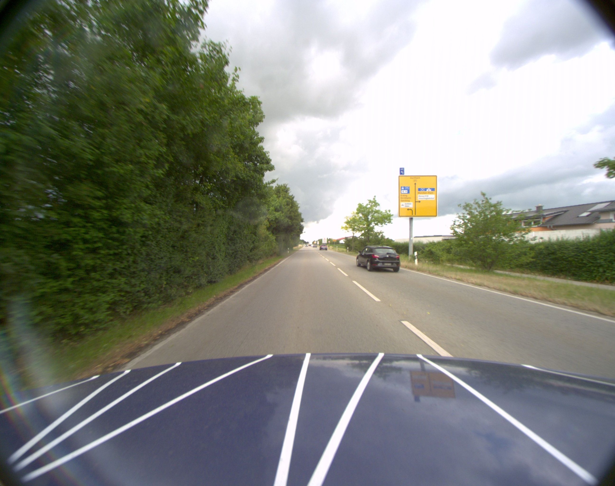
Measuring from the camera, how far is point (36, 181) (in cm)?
272

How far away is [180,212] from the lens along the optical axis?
20.5 ft

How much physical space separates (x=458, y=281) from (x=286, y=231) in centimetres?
2741

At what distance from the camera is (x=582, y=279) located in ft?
34.3

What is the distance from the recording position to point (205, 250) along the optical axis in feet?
26.0

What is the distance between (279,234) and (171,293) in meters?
21.8

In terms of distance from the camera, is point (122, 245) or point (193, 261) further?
point (193, 261)

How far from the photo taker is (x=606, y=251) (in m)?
9.78

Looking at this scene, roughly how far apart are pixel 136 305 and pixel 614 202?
135ft

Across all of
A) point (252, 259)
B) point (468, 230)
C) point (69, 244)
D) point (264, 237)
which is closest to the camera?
point (69, 244)

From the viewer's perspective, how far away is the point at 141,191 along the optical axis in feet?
13.5

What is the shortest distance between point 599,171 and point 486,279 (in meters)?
4.67

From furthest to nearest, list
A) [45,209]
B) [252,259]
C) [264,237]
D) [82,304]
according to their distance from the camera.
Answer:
[264,237] > [252,259] > [82,304] > [45,209]

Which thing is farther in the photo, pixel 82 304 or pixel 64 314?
pixel 82 304

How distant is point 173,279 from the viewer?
20.2ft

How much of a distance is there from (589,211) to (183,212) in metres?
36.2

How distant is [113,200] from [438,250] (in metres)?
16.6

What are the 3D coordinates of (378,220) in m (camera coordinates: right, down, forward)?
(8.34, -3.02, 25.80)

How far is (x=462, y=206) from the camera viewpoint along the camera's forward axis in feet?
35.0

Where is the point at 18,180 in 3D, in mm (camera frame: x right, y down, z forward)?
(-3280, -734, 2439)

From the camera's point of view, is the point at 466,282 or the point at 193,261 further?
the point at 466,282

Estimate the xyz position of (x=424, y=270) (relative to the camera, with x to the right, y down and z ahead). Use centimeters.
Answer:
(629, 137, 1178)

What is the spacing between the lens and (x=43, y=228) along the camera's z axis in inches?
103
